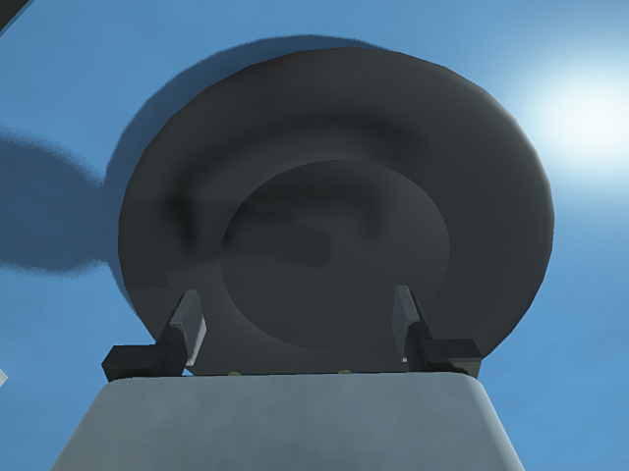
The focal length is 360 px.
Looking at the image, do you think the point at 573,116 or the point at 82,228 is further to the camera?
the point at 82,228

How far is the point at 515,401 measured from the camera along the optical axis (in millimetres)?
259

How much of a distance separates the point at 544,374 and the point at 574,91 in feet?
0.610

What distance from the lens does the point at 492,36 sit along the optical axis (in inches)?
5.63

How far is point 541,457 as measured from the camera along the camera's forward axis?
29.7 cm

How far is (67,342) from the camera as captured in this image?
218 millimetres

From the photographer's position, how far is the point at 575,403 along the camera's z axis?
0.262 m

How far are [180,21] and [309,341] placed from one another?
17.3 centimetres

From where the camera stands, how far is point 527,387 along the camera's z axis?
251 millimetres

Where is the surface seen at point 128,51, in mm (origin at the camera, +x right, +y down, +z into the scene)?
(-73, -72, 142)

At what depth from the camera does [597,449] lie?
0.293 metres

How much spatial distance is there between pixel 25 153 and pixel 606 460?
0.458m

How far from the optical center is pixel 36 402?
0.801ft

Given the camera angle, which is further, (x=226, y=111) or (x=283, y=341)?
(x=283, y=341)

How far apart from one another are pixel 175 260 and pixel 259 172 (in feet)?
0.204

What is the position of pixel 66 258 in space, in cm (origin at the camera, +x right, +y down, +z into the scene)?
(-12.9, 1.2, 18.8)

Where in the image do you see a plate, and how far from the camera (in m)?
[336,213], 0.175 m

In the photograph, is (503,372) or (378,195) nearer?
(378,195)
